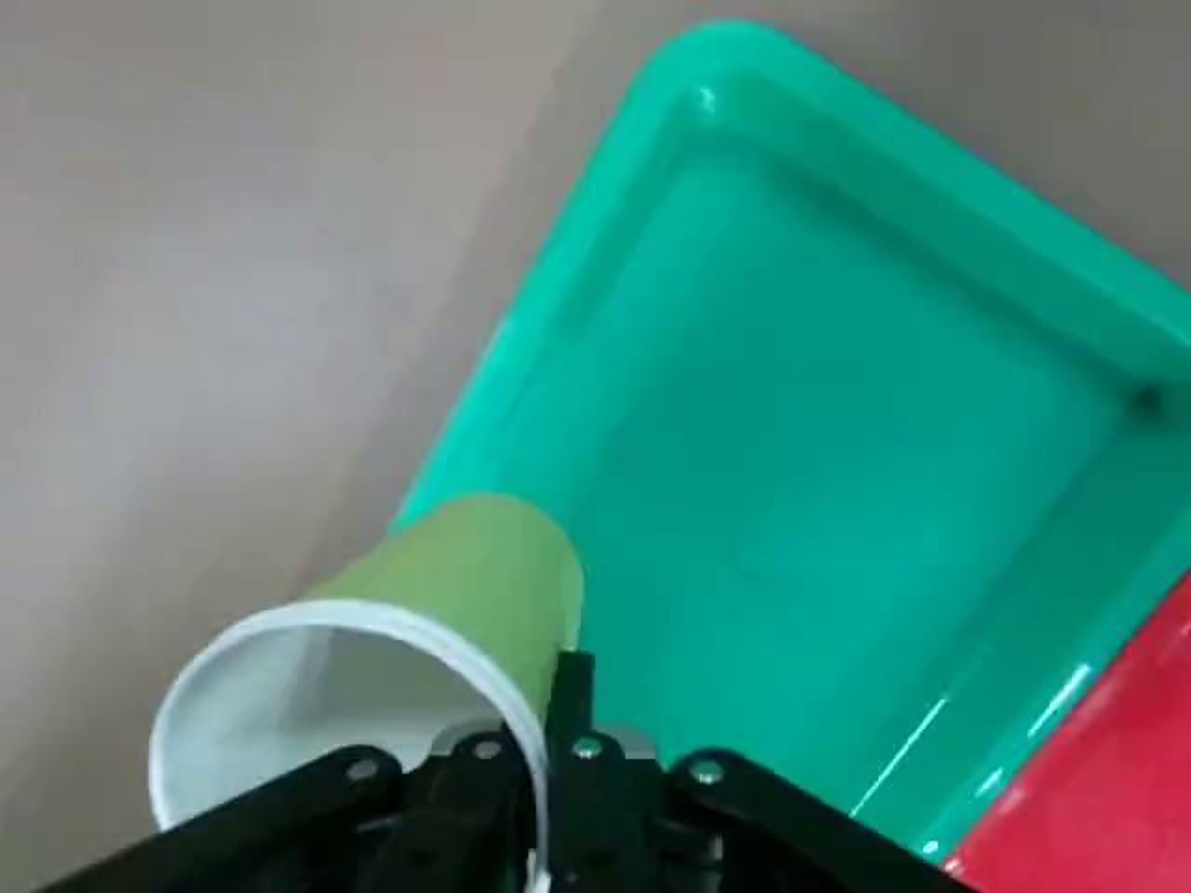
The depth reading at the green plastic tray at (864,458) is 29.0 centimetres.
